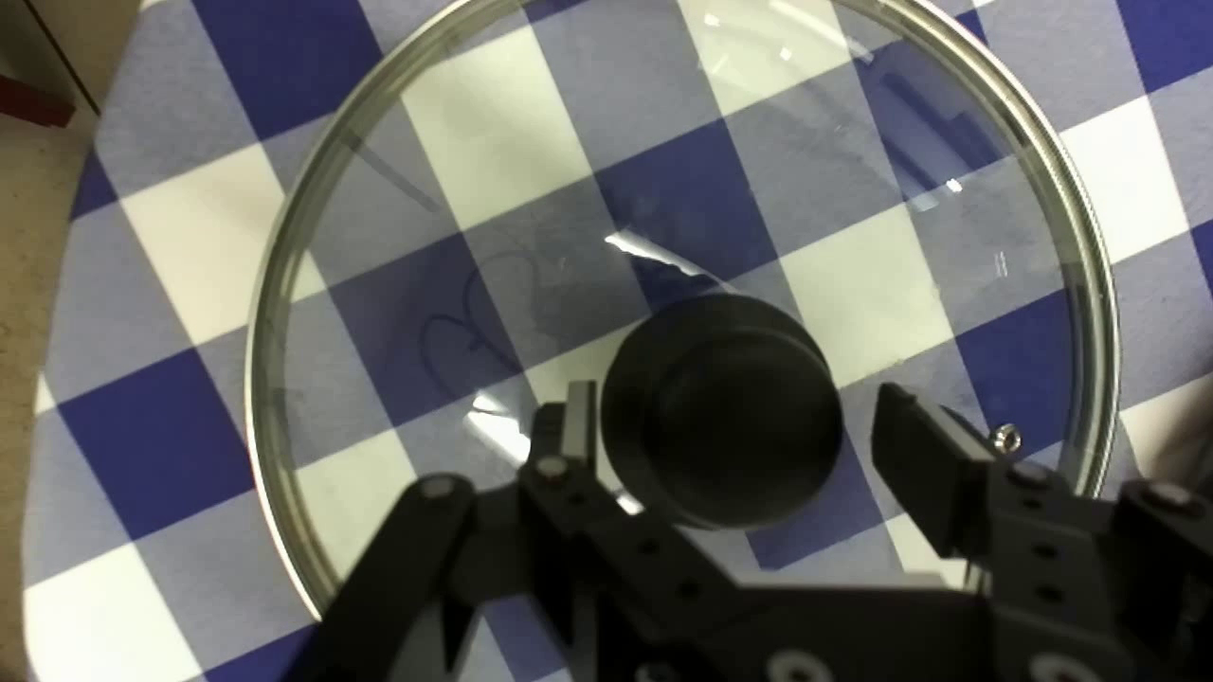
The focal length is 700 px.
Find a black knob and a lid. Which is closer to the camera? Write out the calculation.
Black knob: at (722, 413), depth ≈ 15.7 cm
Lid: at (600, 159), depth ≈ 19.8 cm
Depths: 15.7 < 19.8
Closer: black knob
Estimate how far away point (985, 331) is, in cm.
21.4
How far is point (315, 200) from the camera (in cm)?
19.3
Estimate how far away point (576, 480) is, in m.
0.119
